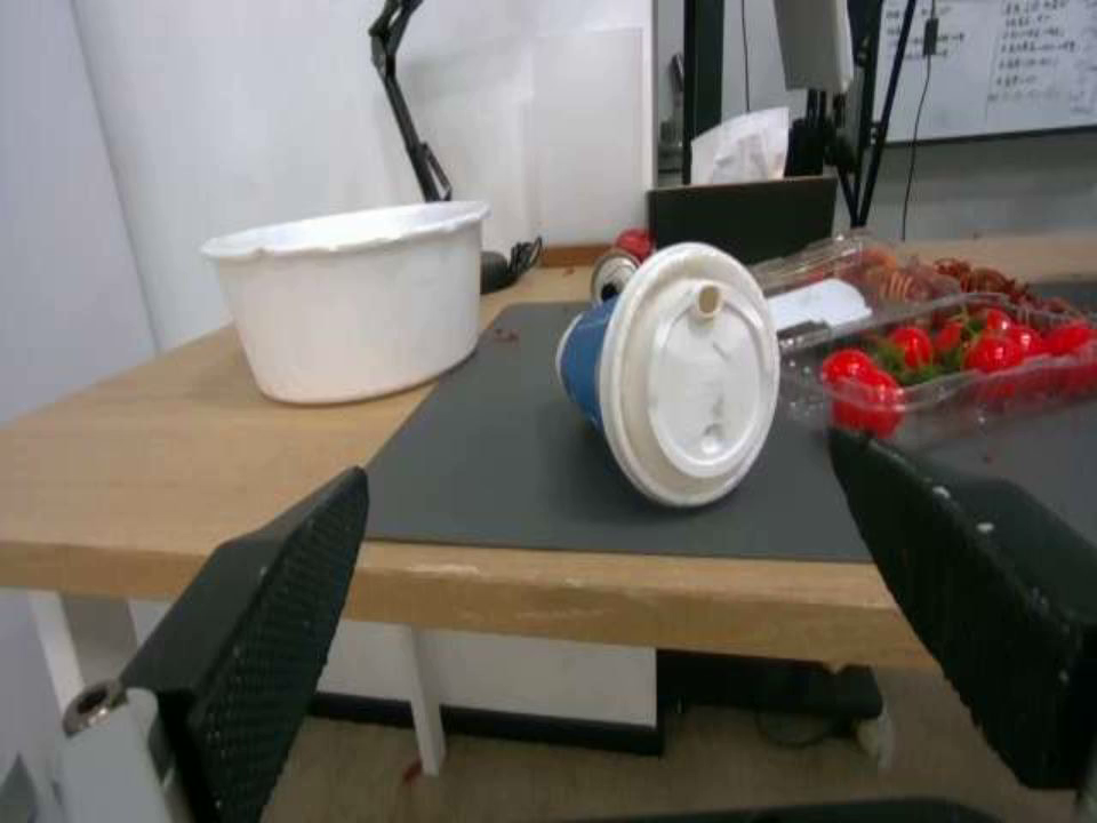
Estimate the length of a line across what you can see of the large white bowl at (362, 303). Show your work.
True size ≈ 17.9 cm
Edges: (237, 325), (479, 284)
Size in pixels = √((479 − 237)² + (325 − 284)²) = 245 px
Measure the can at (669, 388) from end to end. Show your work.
True size ≈ 8.7 cm
Edges: (605, 435), (770, 316)
Size in pixels = √((770 − 605)² + (435 − 316)²) = 203 px
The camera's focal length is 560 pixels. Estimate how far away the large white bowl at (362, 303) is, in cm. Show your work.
Distance from the camera = focal length × true size / size in pixels = 560 × 17.9 / 245 = 40.9 cm
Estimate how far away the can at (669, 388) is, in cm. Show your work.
Distance from the camera = focal length × true size / size in pixels = 560 × 8.7 / 203 = 24.0 cm
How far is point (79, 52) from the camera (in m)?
0.843
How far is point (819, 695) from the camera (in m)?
1.115
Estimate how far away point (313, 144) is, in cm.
87.4
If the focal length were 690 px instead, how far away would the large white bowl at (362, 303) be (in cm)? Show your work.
Distance from the camera = focal length × true size / size in pixels = 690 × 17.9 / 245 = 50.4 cm
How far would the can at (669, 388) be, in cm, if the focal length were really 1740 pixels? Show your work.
Distance from the camera = focal length × true size / size in pixels = 1740 × 8.7 / 203 = 74.6 cm
